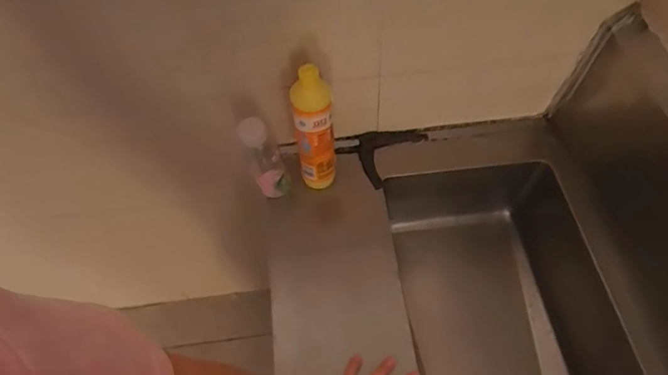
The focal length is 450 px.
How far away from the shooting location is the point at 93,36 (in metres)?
0.56

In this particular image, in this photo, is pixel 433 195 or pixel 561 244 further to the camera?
pixel 561 244

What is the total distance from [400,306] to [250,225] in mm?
542

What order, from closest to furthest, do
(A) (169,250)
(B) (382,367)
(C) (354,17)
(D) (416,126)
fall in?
(C) (354,17), (B) (382,367), (D) (416,126), (A) (169,250)

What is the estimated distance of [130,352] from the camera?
0.32 m

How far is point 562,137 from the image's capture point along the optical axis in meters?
0.78

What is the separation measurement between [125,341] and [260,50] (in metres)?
0.38

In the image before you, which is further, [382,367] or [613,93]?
[613,93]

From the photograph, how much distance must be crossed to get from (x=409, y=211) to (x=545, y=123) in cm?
29.2

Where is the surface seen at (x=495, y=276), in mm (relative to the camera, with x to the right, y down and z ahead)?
(321, 176, 883)

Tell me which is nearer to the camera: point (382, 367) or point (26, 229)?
point (382, 367)

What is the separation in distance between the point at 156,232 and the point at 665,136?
103.7 centimetres

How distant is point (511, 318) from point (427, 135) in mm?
425

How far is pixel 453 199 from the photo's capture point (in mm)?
851

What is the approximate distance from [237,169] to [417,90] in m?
0.42

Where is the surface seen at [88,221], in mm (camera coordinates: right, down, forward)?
(-557, 76, 1010)

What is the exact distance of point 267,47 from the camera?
21.97 inches

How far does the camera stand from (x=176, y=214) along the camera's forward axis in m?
1.03

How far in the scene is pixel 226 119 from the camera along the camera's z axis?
2.519 feet

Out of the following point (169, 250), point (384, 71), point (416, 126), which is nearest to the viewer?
point (384, 71)

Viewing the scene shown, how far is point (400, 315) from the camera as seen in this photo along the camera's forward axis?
651mm

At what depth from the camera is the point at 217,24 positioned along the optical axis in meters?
0.46

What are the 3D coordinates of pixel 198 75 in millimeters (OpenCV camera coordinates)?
(-194, -161, 639)
